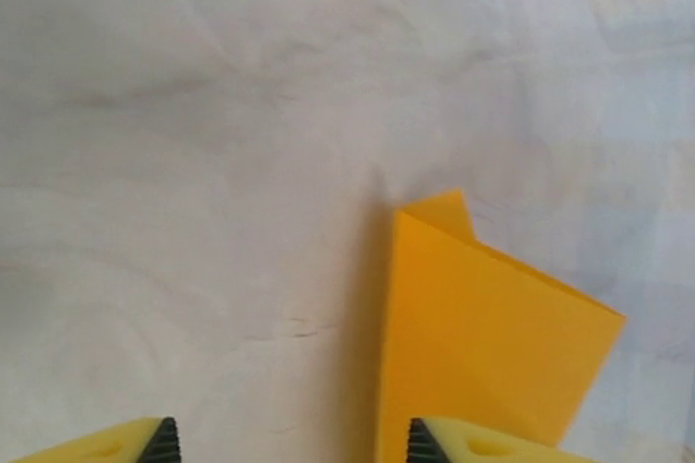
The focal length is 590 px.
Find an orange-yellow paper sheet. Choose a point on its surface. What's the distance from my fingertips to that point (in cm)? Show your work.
Where the fingertips would meet: at (292, 447), depth ≈ 9.3 cm
Orange-yellow paper sheet: at (495, 346), depth ≈ 16.6 cm
Forward = object depth - fingertip depth = 16.6 - 9.3 = 7.3 cm
Right of the fingertips ≈ 5.8 cm
Down from the fingertips ≈ -0.1 cm
Straight-line distance = sqrt(forward^2 + right^2 + down^2) = sqrt(7.3^2 + 5.8^2 + (-0.1)^2) = 9.3 cm
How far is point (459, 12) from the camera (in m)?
0.214
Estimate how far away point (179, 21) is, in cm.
13.1
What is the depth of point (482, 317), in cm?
16.6
